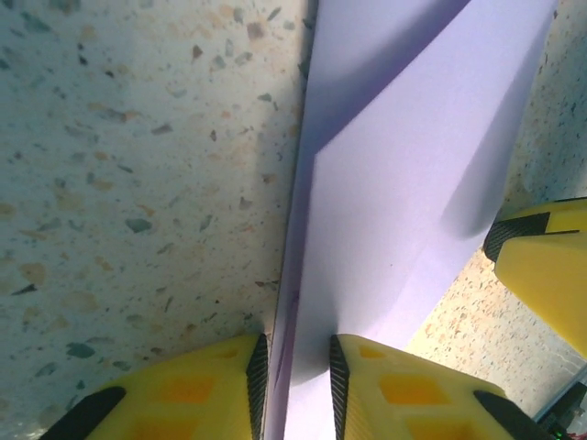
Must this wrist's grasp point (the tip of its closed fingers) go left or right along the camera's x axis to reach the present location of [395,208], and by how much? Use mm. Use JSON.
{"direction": "right", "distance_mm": 28}

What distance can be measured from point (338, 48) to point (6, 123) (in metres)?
0.060

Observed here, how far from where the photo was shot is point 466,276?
148 millimetres

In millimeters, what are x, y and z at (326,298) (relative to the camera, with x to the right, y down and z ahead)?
(9, 22, 98)

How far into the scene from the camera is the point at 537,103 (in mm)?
129

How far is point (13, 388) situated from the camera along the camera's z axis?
62 mm

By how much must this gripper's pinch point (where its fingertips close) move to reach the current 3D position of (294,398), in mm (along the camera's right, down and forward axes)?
(-1, 20, 14)

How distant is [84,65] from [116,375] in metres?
0.059

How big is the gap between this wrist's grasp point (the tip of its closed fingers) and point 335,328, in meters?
0.017

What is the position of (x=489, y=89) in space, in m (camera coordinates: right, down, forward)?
(0.061, -0.040, 0.110)

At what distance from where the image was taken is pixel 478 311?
0.168 meters

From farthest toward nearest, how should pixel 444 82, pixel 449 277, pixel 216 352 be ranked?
pixel 449 277, pixel 444 82, pixel 216 352

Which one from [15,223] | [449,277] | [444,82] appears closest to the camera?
[15,223]

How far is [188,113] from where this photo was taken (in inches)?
2.46

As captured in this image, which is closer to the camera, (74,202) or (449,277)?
(74,202)

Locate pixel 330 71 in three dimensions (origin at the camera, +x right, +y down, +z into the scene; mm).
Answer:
(8, -31, 75)

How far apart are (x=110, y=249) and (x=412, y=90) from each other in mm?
79

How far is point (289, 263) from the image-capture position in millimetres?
88

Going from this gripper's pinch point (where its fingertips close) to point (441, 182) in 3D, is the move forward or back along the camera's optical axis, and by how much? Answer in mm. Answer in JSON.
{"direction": "forward", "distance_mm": 20}

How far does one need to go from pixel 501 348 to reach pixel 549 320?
12.1cm

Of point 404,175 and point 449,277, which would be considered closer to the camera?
point 404,175

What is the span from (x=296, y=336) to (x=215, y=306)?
0.028m

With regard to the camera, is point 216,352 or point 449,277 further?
point 449,277

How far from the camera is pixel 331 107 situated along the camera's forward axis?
3.09 inches

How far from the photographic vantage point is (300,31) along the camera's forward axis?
69 millimetres

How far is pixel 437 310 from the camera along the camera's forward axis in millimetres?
144
